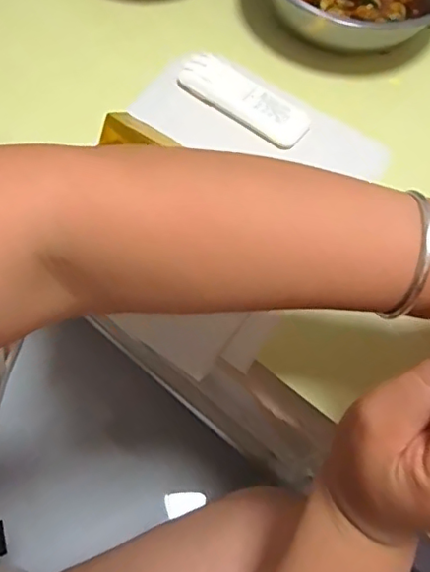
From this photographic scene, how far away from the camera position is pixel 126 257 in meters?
0.238

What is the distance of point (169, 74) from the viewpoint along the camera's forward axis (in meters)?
0.500

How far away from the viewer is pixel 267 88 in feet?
1.612

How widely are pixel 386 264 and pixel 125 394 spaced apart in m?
0.847

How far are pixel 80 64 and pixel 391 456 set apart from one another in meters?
0.470

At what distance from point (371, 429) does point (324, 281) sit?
6.6 centimetres

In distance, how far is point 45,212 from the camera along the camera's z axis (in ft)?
0.718

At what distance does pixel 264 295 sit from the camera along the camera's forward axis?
258 mm

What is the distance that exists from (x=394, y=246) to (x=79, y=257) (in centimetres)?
14.2

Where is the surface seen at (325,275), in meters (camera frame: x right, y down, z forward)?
(0.049, -0.007, 0.256)

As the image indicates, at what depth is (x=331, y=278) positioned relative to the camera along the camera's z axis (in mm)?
258

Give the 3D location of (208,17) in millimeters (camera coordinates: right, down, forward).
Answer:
(-8, -285, 553)

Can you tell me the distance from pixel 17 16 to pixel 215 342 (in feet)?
1.253

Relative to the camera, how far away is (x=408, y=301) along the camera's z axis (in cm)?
27.1

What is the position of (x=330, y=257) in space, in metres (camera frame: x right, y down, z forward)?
(0.051, -0.015, 0.256)

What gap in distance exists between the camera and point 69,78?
1.780ft

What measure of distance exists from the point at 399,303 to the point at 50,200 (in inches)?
6.57

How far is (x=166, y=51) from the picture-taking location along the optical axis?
1.821ft
